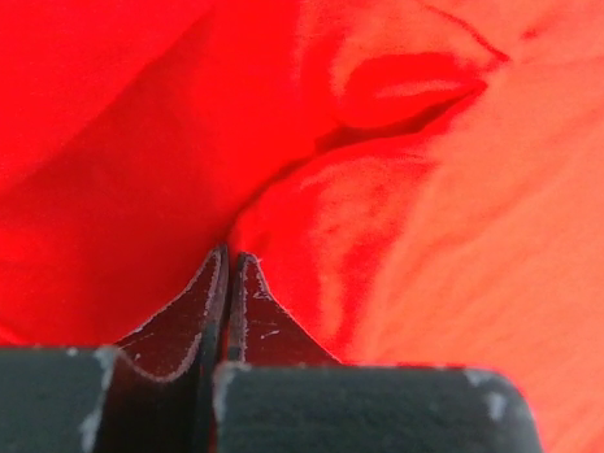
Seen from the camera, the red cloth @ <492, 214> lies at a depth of 21.8 centimeters.
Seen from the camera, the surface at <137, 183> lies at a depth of 13.9 centimeters.
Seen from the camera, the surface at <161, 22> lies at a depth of 12.3 centimeters.
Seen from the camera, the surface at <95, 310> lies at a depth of 14.7 centimeters.
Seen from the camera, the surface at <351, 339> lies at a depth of 20.1 centimeters.
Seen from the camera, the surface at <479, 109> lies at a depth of 18.8 centimeters.
